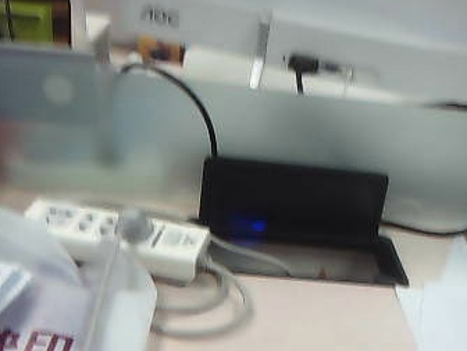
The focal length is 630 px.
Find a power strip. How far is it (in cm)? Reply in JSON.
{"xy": [167, 247], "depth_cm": 63.9}
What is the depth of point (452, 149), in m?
0.80
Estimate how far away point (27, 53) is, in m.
0.71
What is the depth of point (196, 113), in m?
0.75
